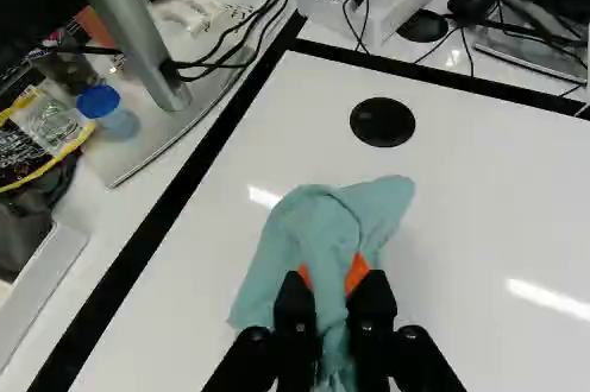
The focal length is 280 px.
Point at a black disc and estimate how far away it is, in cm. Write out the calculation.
Position in the image: (383, 122)
Edges: (350, 122), (414, 122)
Size in pixels = 414 - 350 = 64 px
Actual size ≈ 8.8 cm
Depth = focal length × actual size / size in pixels = 280 × 8.8 / 64 = 38.5 cm
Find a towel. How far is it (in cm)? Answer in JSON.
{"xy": [321, 227], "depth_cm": 14.7}
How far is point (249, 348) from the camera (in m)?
0.118
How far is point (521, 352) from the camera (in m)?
0.265
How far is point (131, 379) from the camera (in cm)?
25.7
